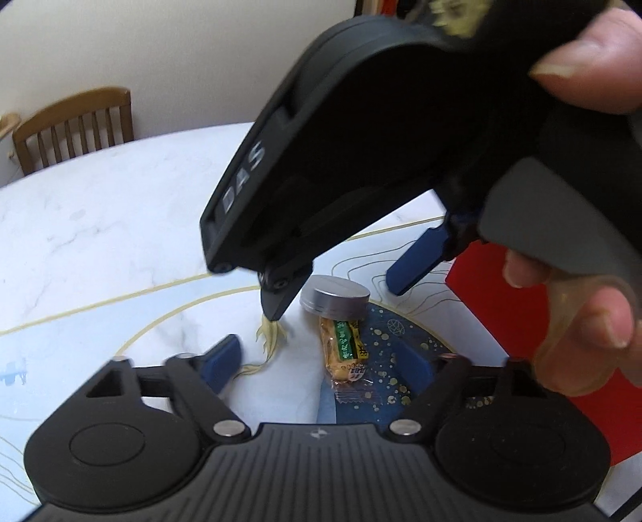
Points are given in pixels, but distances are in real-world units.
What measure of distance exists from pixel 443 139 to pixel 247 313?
15.1 centimetres

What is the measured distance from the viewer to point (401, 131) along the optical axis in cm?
6.5

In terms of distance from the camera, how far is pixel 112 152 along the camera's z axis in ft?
1.10

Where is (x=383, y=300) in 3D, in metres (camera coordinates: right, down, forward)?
(0.045, 0.023, 0.204)

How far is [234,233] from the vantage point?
0.09 metres

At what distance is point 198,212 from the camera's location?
25.2 cm

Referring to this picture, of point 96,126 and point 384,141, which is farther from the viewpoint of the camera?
point 96,126

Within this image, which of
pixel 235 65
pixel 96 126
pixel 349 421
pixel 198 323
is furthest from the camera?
pixel 235 65

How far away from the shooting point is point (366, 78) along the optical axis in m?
0.05

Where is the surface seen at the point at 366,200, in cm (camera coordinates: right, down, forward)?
(1.6, -2.1, 9.5)

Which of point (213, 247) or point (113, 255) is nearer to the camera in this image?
point (213, 247)

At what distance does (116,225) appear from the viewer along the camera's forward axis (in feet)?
0.75

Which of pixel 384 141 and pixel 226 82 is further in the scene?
pixel 226 82

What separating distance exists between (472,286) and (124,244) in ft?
0.90

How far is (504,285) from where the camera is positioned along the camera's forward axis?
0.17 m

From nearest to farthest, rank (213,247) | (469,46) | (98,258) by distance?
(469,46) < (213,247) < (98,258)

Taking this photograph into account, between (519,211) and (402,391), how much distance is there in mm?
121

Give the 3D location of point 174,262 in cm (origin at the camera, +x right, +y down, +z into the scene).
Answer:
(-10.7, -0.3, 20.6)

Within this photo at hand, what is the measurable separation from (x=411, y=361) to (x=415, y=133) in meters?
0.09

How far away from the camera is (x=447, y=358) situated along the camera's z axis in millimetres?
97

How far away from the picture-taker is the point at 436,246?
0.461ft

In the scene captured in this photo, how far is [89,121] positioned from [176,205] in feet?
2.88
